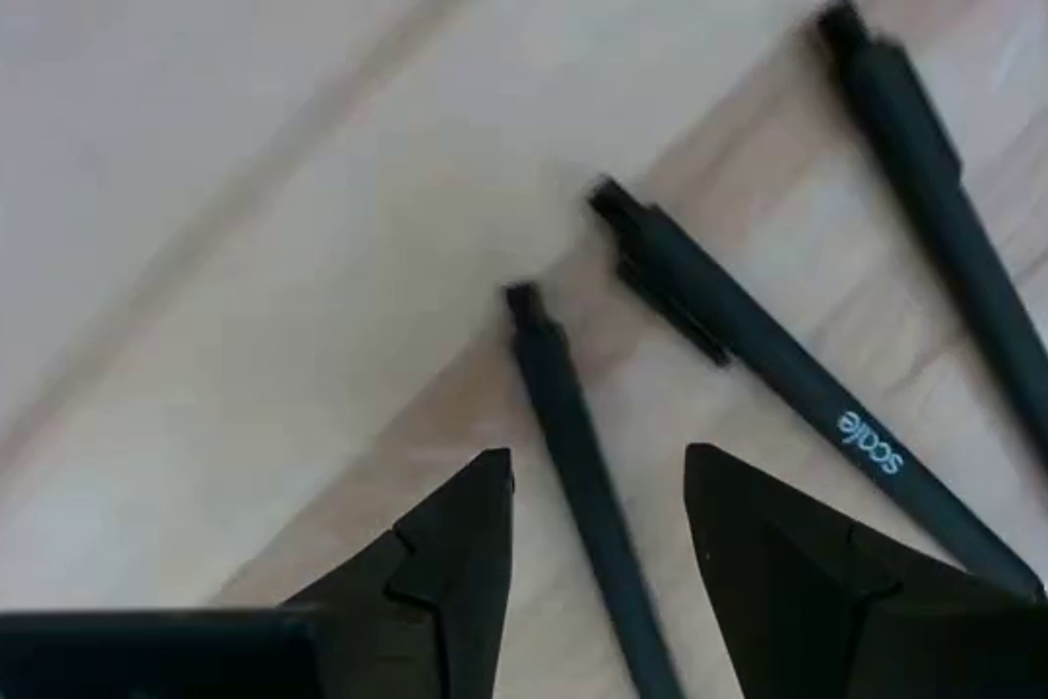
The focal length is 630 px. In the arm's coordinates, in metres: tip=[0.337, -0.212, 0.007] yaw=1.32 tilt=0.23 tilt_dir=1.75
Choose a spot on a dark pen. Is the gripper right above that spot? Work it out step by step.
Dark pen: pixel (884, 90)
Where the gripper would land: (570, 430)
Error right in the image ~ 0.060 m
Error up in the image ~ 0.065 m
Image right, in the arm's axes = (cos(yaw), sin(yaw)) = (cos(1.32), sin(1.32)) = (0.248, 0.969)
Image up, in the arm's axes = (-sin(yaw), cos(yaw)) = (-0.969, 0.248)
Move = error right * image right + error up * image up = 0.060 * (0.248, 0.969) + 0.065 * (-0.969, 0.248) = (-0.048, 0.074) m
Goal = tip + move = (0.337, -0.212) + (-0.048, 0.074) = (0.289, -0.138) m
Distance to move = sqrt((-0.048)**2 + 0.074**2) = 0.088 m
Lined up (within 0.02 m)? 0.088 >= 0.02, so no
